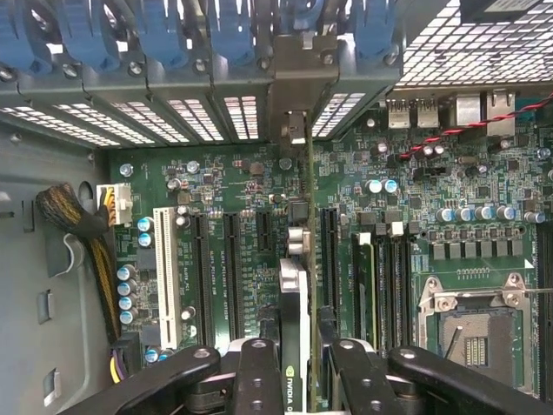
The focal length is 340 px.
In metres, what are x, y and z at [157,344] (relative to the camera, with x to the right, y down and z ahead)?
(-0.075, 0.086, 0.213)

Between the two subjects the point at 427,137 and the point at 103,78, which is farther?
the point at 427,137

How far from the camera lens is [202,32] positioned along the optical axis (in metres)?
0.10

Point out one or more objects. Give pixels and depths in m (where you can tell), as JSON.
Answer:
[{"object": "green motherboard", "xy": [225, 173], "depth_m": 0.219}, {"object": "silver bracket", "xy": [295, 82], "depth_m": 0.110}, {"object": "gpu", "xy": [295, 286]}]

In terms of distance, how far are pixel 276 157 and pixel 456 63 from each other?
0.360 ft

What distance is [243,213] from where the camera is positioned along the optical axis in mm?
219

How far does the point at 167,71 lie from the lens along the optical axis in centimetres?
10.8

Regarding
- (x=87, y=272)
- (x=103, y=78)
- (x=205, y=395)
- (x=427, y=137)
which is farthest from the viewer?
(x=427, y=137)

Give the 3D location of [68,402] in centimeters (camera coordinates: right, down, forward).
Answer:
(-10.6, 9.9, 17.1)

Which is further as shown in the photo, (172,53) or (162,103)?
(162,103)

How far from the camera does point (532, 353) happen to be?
8.88 inches

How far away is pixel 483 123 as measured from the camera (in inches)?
6.95

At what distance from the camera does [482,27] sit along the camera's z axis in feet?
0.41

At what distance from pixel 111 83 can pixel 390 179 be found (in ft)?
0.56

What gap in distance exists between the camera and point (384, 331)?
0.722 feet

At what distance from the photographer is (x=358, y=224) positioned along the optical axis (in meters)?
0.22

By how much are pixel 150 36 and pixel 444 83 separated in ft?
0.50

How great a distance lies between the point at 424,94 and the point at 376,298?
0.418ft
